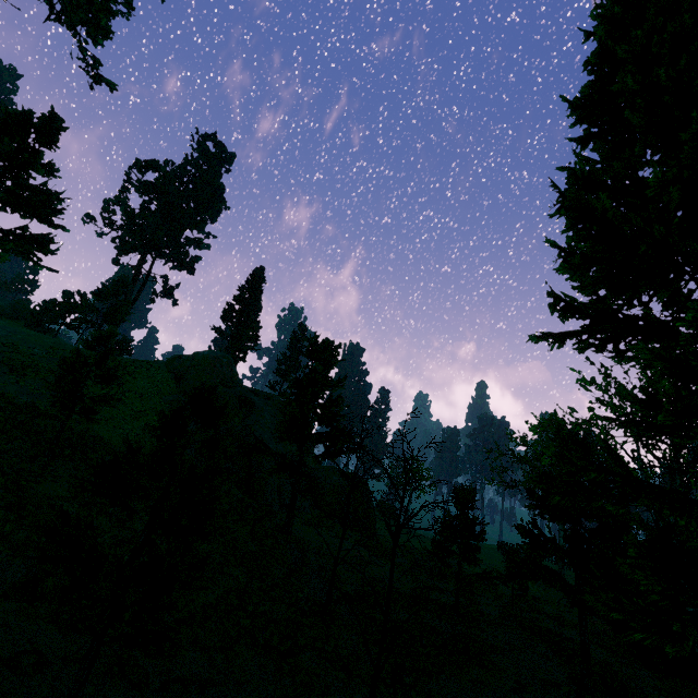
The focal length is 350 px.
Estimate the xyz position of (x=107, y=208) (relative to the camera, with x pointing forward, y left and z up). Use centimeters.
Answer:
(4409, 3052, 1771)

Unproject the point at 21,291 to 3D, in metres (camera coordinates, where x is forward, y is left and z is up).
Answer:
(74.38, 69.84, 12.20)

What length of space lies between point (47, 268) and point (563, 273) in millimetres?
29329

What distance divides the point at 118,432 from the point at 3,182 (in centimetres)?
1761

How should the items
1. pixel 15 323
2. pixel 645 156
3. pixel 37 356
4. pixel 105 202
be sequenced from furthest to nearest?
1. pixel 15 323
2. pixel 105 202
3. pixel 37 356
4. pixel 645 156

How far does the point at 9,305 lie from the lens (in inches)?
2292

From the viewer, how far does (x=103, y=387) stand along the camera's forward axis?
2808 cm

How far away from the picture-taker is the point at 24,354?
27.5 m

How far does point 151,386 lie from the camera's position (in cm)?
3038

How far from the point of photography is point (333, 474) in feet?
111

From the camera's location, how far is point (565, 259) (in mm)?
10578

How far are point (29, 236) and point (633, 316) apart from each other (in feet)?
99.9

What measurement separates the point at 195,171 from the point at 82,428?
154 ft

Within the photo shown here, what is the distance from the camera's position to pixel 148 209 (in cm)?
5194

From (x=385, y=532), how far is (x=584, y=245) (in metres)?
40.6

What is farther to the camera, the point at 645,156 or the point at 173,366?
the point at 173,366

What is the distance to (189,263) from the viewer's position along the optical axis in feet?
174

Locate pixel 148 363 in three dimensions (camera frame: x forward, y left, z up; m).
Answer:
(33.34, 19.12, -1.41)

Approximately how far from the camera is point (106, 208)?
145 feet

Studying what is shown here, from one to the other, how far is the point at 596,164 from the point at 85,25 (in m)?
34.0

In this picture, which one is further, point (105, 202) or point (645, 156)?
point (105, 202)

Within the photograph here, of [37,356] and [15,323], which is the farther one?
[15,323]

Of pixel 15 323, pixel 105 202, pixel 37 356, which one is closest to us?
pixel 37 356
